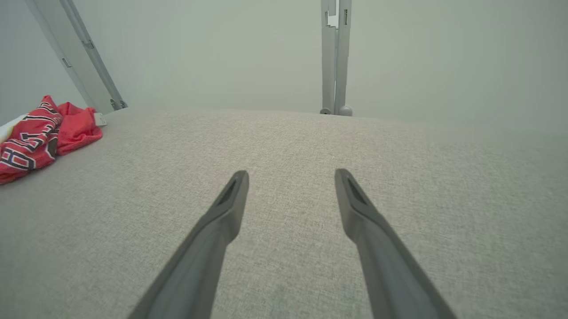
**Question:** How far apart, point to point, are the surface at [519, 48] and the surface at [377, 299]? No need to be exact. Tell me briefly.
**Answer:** It's about 69 centimeters.

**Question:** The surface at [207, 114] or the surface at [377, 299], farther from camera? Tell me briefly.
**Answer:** The surface at [207, 114] sits farther back.

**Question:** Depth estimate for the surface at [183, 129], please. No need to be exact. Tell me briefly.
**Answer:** The surface at [183, 129] sits about 38 centimeters away.

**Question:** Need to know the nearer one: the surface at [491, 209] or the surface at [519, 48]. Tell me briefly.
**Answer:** Closer: the surface at [491, 209]

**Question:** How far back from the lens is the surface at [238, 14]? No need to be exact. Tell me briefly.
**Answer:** It's roughly 62 centimeters from the lens.

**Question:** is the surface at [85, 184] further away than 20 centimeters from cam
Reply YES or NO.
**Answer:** YES.

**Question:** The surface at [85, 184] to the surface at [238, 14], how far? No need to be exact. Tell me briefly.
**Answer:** approx 58 centimeters

